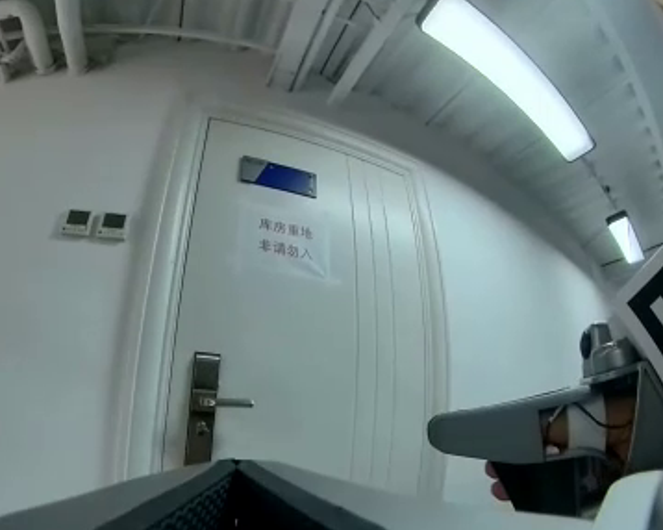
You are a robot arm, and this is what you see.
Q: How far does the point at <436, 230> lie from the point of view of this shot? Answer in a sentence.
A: Seen from the camera, the point at <436, 230> lies at a depth of 1.275 m.
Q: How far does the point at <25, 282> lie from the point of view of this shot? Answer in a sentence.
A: Seen from the camera, the point at <25, 282> lies at a depth of 0.442 m.
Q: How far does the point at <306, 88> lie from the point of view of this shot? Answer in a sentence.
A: Seen from the camera, the point at <306, 88> lies at a depth of 1.263 m.
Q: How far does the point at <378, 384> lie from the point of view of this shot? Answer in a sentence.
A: Seen from the camera, the point at <378, 384> lies at a depth of 0.861 m.
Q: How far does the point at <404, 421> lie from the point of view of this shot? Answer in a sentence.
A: Seen from the camera, the point at <404, 421> lies at a depth of 0.864 m.
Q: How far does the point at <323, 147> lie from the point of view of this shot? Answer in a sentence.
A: Seen from the camera, the point at <323, 147> lies at a depth of 1.132 m.
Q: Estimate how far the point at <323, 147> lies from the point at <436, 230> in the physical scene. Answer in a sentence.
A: A straight line from the point at <436, 230> to the point at <323, 147> would be 0.581 m long.
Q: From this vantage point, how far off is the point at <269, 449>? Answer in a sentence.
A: The estimated depth of the point at <269, 449> from the camera is 0.622 m.
